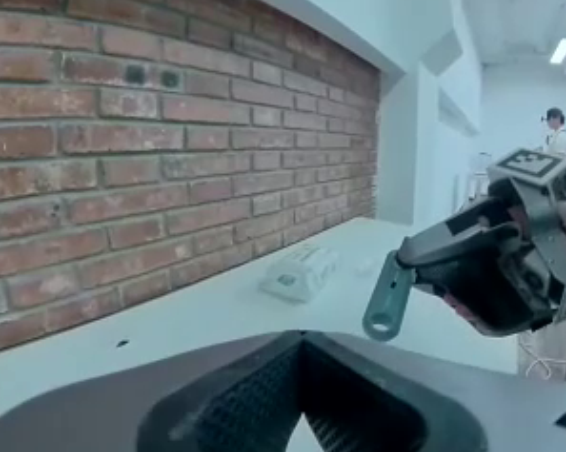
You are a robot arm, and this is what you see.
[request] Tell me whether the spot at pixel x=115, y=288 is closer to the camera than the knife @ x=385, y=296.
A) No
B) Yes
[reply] A
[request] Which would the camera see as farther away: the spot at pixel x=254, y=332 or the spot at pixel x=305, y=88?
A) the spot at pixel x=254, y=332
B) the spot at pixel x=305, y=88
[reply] B
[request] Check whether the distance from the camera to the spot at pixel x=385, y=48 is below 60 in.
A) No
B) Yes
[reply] B
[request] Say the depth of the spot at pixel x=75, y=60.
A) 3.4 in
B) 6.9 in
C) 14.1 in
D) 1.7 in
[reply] C
